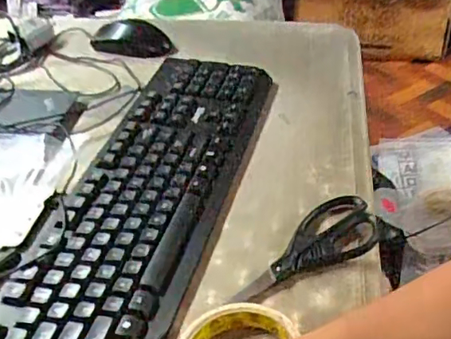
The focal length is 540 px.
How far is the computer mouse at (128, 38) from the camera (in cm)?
73.3
